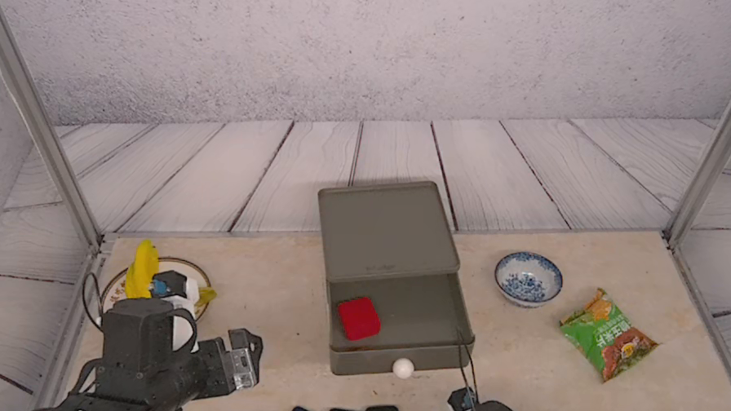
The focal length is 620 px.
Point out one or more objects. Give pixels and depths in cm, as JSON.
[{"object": "blue white ceramic bowl", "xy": [529, 280], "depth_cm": 113.8}, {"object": "green snack packet", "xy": [601, 330], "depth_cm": 101.2}]
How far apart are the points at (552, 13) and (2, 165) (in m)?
0.89
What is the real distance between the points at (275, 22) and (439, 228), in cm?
40.7
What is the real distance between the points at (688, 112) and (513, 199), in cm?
33.0
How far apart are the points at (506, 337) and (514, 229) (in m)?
0.29
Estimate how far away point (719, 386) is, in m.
1.02
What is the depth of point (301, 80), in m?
1.03
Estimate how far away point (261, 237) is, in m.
1.26
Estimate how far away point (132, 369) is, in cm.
56.0
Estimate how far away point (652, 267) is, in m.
1.19
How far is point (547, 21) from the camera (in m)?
0.95
